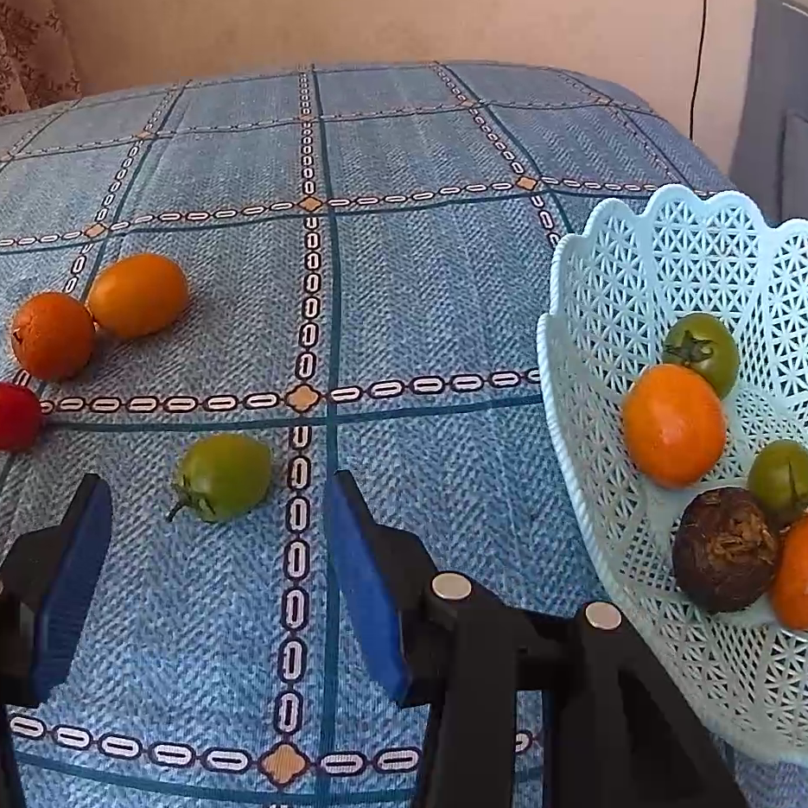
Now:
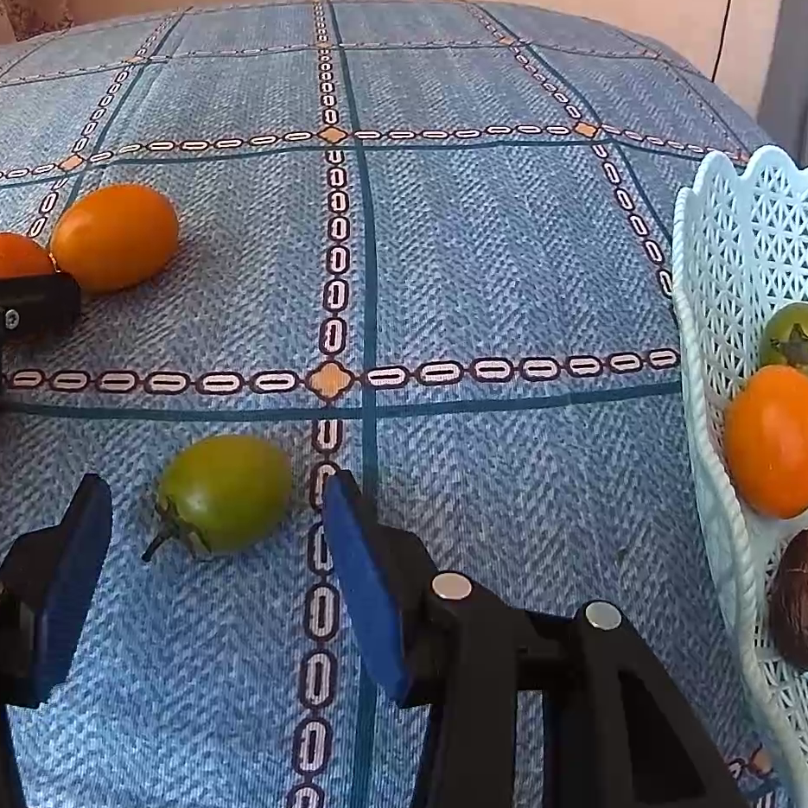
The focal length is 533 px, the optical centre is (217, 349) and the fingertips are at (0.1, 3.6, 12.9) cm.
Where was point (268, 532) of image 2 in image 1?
[256, 506]
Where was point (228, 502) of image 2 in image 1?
[226, 477]
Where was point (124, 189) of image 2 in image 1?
[141, 255]
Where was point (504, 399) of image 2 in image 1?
[436, 406]
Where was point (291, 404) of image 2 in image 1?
[274, 416]
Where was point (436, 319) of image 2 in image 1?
[385, 350]
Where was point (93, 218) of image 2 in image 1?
[119, 281]
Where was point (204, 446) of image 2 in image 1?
[209, 447]
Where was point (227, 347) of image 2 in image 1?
[226, 377]
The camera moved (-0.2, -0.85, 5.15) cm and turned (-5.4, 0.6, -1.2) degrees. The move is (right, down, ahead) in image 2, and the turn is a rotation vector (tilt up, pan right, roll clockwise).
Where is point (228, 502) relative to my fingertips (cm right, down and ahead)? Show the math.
In image 1: (226, 477)
Lens distortion: small
Corrected for the turn = (226, 477) rotated by (5.4, -0.6, 1.2) degrees = (218, 425)
Shift in y = 425 − 502 = -77 px
Pixels from centre = 425 − 349 = 76 px
Depth = (focal length × move down − pixels from centre × move ahead) / shift = (533 × (-0.85) − 76 × 5.15) / (-77) = (-453.05 − 391.4) / (-77) = -844.45 / (-77) = 11.0 cm
Right of the camera = (x − centre x) × depth / focal length = (228 − 217) × 11.0 / 533 = 0.2 cm
Down from the camera = (y − centre y) × depth / focal length = (502 − 349) × 11.0 / 533 = 3.2 cm
From the fingertips = (right, down, depth) − fingertips = (0.2, 3.2, 11.0) − (0.1, 3.6, 12.9) = (0.1, -0.4, -1.9) cm
Would the fingertips close on that exact spot? yes
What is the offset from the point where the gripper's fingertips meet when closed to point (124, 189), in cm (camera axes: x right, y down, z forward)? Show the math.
In image 1: (141, 255)
Lens distortion: too large to triangulate
Estimated depth ≈ 17.1 cm
Right of the camera ≈ -3.1 cm
Down from the camera ≈ -5.3 cm
From the fingertips = (right, down, depth) − fingertips = (-3.1, -5.3, 17.1) − (0.1, 3.6, 12.9) = (-3.2, -8.9, 4.2) cm
Would the fingertips close on that exact spot? no
